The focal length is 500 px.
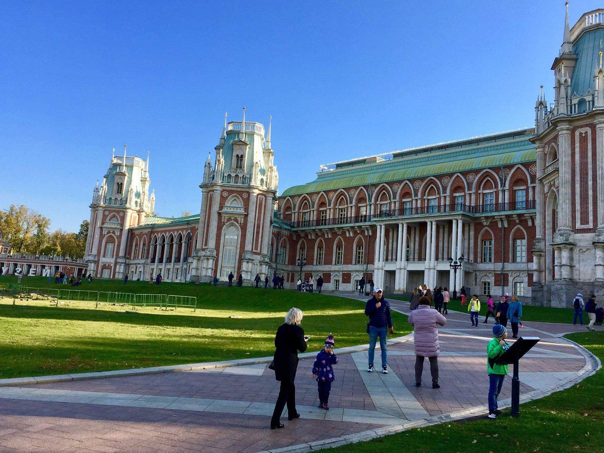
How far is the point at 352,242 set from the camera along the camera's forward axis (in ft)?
190

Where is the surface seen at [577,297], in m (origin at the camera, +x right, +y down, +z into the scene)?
(13.32, 3.43, 24.18)

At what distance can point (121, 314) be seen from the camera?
22.8m

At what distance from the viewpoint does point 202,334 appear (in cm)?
1609

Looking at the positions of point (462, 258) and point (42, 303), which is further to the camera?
point (462, 258)

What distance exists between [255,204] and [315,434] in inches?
1899

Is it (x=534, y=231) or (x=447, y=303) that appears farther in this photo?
(x=534, y=231)

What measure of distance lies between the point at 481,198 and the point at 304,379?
43.5m

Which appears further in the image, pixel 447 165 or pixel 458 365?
pixel 447 165

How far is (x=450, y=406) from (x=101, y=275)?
238 feet

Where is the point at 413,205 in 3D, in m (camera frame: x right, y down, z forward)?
(12.09, -2.30, 54.17)

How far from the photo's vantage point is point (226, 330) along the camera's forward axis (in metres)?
17.8

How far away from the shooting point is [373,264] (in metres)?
54.4

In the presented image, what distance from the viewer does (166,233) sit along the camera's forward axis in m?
70.3

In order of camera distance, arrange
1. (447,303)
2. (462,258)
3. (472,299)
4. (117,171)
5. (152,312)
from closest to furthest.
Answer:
1. (472,299)
2. (152,312)
3. (447,303)
4. (462,258)
5. (117,171)

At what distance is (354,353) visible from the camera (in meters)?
13.4

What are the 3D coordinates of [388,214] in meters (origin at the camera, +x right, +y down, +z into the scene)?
(9.54, -1.28, 55.06)

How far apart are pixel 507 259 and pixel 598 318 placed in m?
21.1

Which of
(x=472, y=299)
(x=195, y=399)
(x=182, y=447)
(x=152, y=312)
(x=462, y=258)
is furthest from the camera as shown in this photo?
(x=462, y=258)

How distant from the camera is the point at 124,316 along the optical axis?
22.0 m

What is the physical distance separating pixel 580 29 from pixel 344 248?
3139cm

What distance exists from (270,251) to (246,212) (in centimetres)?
802

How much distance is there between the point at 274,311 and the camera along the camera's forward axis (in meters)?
32.6
